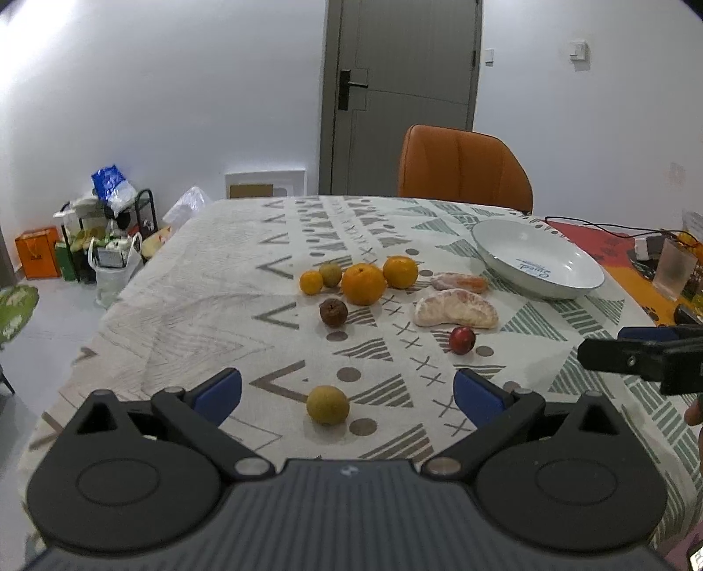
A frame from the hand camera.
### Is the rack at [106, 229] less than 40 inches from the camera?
No

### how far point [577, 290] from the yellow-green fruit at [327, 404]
About 12.2 inches

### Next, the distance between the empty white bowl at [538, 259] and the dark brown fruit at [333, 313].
About 13.7 inches

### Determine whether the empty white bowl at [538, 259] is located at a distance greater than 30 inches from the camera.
No

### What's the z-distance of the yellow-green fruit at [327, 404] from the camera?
About 7.7 inches

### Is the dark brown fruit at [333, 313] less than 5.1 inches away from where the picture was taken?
No

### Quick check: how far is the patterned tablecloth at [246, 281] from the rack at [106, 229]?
About 72.0 inches

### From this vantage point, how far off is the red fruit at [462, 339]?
About 10.3 inches

